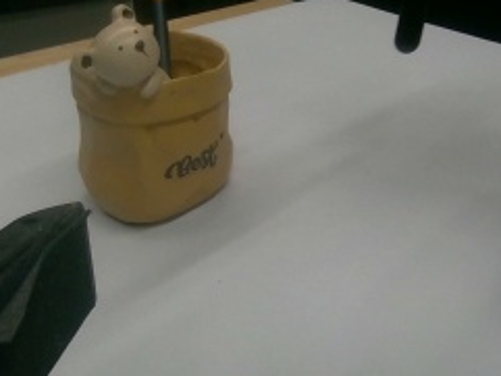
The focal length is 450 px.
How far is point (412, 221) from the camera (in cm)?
25.4
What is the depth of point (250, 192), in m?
0.267
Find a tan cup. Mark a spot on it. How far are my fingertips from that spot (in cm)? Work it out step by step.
Where the fingertips would meet: at (307, 227), depth ≈ 11.4 cm
Tan cup: at (156, 140), depth ≈ 21.0 cm
Forward = object depth − fingertip depth = 21.0 − 11.4 = 9.6 cm
Right of the fingertips ≈ -6.2 cm
Down from the fingertips ≈ -3.4 cm
Distance = √(forward² + right² + down²) = √(9.6² + (-6.2)² + (-3.4)²) = 11.9 cm
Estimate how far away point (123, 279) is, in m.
0.210
